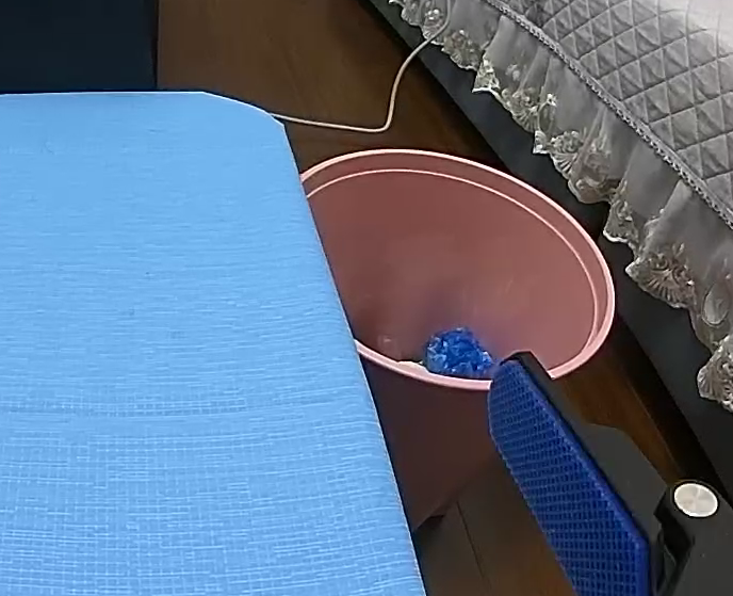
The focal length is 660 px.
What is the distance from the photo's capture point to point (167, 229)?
0.360 m

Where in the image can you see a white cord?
[393, 97]

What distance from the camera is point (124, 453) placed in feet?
0.835

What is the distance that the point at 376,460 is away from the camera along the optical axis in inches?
11.01

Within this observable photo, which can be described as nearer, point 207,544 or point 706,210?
point 207,544

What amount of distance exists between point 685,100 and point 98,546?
2.123 ft

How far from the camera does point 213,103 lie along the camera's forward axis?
479 mm

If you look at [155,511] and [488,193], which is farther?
[488,193]

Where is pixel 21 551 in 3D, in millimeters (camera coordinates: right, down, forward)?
(-122, 102, 210)

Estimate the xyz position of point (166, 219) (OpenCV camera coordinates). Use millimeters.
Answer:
(-116, -45, 367)

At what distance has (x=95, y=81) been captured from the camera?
1.479ft

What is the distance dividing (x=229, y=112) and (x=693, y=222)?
477 mm

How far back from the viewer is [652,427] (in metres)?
0.727

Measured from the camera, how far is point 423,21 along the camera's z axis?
3.901 ft

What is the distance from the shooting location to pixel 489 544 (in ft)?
1.929

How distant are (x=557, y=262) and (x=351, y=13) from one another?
1.285 metres

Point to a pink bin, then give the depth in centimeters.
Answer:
[575, 256], 49.8 centimeters

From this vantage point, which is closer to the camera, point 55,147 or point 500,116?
point 55,147

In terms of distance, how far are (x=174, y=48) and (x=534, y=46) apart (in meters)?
0.778
